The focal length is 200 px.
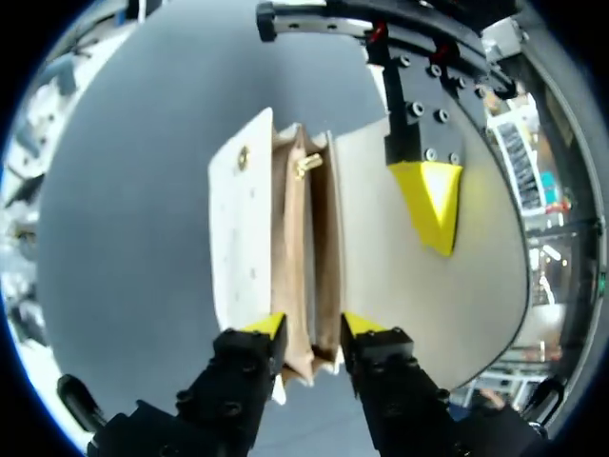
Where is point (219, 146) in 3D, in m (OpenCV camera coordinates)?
(-0.124, -0.118, 0.223)

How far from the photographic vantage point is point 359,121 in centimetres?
37.5

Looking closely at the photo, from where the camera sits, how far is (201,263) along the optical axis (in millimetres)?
202

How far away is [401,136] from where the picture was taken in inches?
2.51

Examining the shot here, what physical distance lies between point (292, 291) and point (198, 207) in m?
0.161

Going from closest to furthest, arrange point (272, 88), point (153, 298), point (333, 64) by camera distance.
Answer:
point (153, 298) < point (272, 88) < point (333, 64)

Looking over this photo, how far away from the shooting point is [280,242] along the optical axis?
0.398ft

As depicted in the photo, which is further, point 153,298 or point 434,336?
point 153,298

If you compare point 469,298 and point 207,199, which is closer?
point 469,298

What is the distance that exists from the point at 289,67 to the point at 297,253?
396 millimetres

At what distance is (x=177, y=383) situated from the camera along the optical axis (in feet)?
0.513

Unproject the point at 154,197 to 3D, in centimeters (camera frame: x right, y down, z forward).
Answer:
(-18.4, -4.6, 17.7)

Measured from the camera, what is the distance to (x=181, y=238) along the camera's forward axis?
192 millimetres

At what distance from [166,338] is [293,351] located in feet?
0.530

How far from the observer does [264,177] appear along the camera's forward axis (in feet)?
0.359

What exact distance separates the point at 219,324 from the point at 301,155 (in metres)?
0.200

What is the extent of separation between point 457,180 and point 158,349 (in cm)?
29.7

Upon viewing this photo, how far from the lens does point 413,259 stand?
0.100 metres

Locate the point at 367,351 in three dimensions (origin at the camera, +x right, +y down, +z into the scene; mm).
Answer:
(20, 43, 65)

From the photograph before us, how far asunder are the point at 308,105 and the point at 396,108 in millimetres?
314

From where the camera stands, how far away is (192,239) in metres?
0.199

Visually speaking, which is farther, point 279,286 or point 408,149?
point 279,286

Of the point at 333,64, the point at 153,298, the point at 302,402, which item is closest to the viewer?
the point at 153,298
